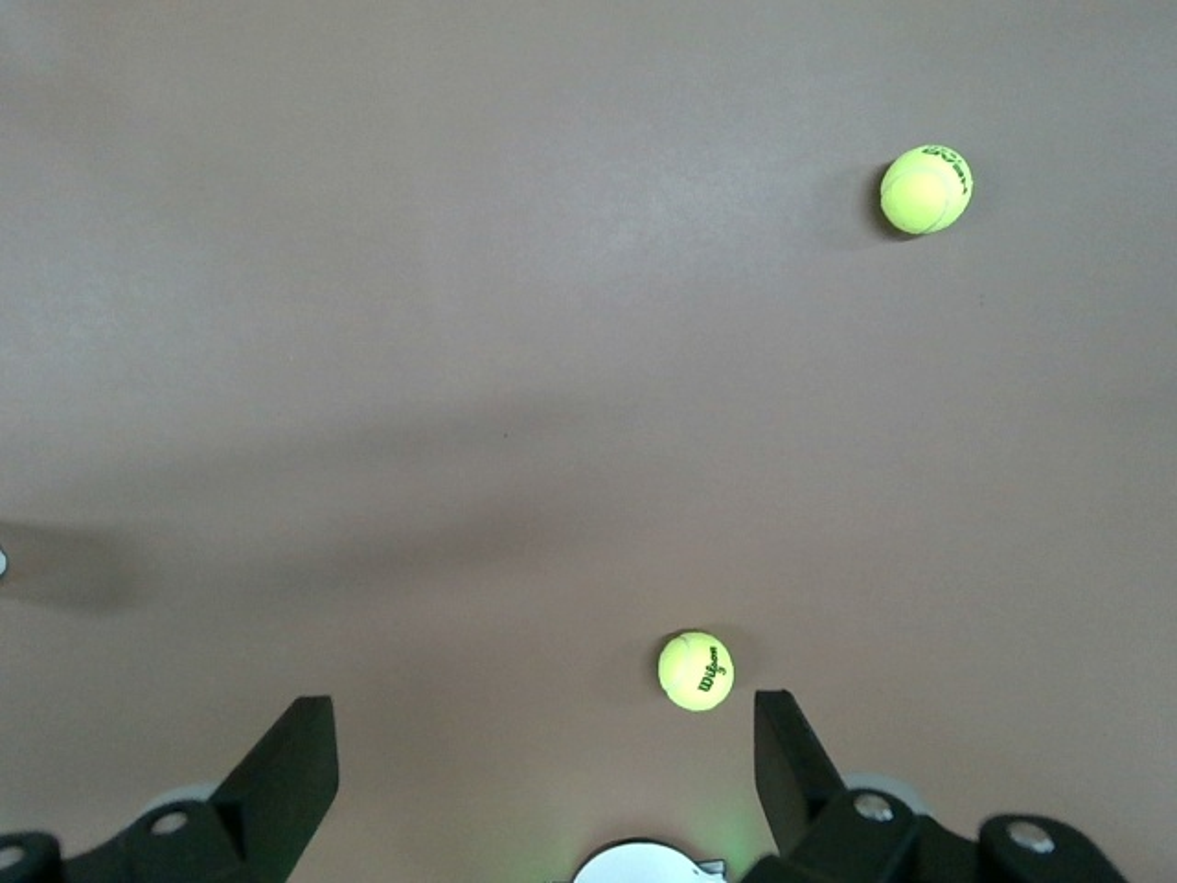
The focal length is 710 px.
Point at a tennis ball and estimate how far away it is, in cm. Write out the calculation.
Pixel: (925, 188)
Edge pixels: (926, 146), (926, 232)
Span in pixels = 232 - 146 = 86 px
Real span ≈ 6.5 cm
Depth = focal length * real span / span in pixels = 710 * 6.5 / 86 = 53.7 cm
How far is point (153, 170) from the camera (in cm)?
59.1
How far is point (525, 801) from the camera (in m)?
0.72
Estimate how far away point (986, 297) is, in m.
0.62
